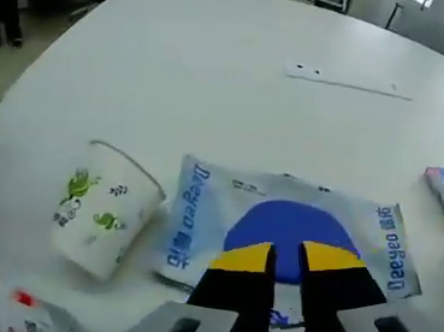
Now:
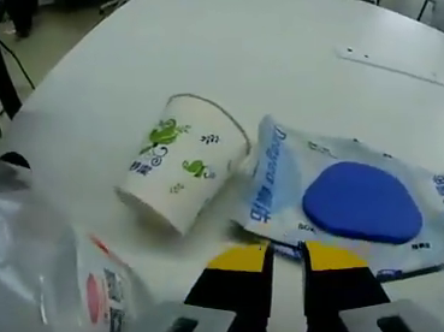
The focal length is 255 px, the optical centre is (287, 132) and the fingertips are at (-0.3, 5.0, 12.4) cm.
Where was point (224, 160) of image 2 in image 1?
[134, 210]
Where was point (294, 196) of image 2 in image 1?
[215, 240]
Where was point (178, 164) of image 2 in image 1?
[90, 217]
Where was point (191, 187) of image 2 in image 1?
[103, 239]
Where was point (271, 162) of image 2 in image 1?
[189, 206]
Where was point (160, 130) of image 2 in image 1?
[76, 181]
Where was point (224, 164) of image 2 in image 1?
[135, 214]
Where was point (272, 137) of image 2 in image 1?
[192, 178]
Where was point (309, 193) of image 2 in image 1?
[231, 235]
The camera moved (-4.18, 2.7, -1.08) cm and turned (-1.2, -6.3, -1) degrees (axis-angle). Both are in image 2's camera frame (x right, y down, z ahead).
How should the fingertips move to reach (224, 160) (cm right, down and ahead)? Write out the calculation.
Match in image 1: (134, 210)
Lens distortion: too large to triangulate
Estimated depth: about 15.6 cm
Right of the camera: about -4.0 cm
Down from the camera: about 1.8 cm
From the fingertips = (right, down, depth) - fingertips = (-4.0, 1.8, 15.6) - (-0.3, 5.0, 12.4) = (-3.7, -3.2, 3.2) cm
If I closed now, would that point be between the fingertips? no
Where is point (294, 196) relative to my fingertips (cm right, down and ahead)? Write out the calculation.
Match in image 1: (215, 240)
Lens distortion: too large to triangulate
Estimated depth: about 19.0 cm
Right of the camera = (x - centre x) * depth / focal length = (294 - 287) * 19.0 / 255 = 0.5 cm
Down from the camera = (y - centre y) * depth / focal length = (196 - 132) * 19.0 / 255 = 4.8 cm
From the fingertips = (right, down, depth) - fingertips = (0.5, 4.8, 19.0) - (-0.3, 5.0, 12.4) = (0.8, -0.2, 6.6) cm
If I closed now, would that point be between the fingertips? no
